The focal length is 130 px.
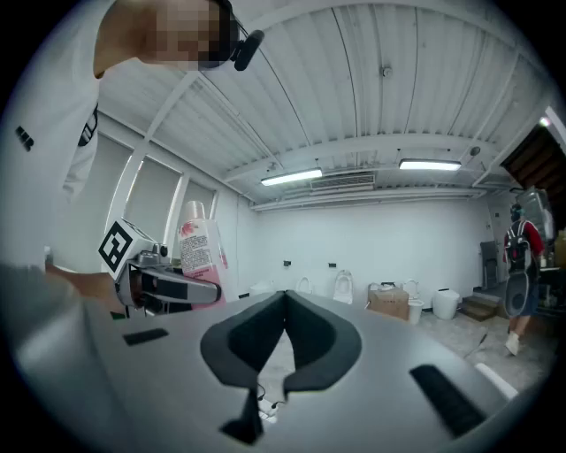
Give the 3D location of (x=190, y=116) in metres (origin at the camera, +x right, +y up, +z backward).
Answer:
(-1.386, 1.596, -1.368)

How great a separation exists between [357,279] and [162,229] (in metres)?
4.185

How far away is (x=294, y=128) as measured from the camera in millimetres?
1705

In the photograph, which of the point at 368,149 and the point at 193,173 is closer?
the point at 368,149

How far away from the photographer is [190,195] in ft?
8.286

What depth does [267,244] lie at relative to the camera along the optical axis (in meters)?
3.965

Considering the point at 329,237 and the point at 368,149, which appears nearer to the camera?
the point at 368,149

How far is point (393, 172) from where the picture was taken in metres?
2.231

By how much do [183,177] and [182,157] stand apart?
0.410 metres

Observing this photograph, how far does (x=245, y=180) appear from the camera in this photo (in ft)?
10.493

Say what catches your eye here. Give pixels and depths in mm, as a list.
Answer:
- bottle [201, 257]: 162 mm

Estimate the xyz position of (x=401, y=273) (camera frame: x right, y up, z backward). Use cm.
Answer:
(255.0, -107.0, -229.7)

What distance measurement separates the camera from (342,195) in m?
2.814

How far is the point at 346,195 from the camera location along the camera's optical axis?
278.4 cm

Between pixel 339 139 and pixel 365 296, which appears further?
pixel 365 296

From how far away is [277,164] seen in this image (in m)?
2.166

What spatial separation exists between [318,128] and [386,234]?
263.7 cm

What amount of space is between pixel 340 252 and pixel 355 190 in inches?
58.17
